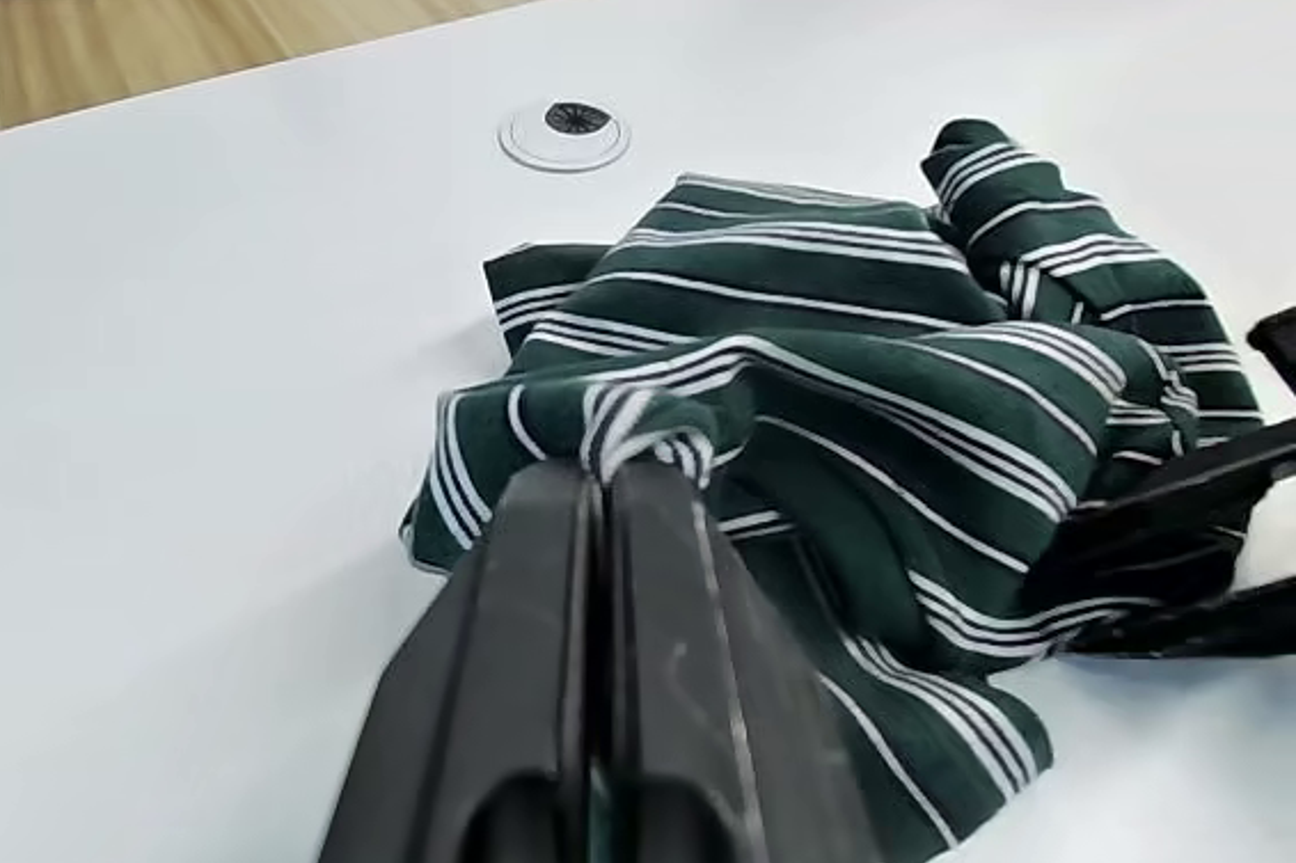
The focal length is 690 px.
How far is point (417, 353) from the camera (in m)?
0.234
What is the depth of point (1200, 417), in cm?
16.3
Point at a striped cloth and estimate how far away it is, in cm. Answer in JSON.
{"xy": [891, 385], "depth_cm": 13.3}
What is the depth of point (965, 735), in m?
0.129
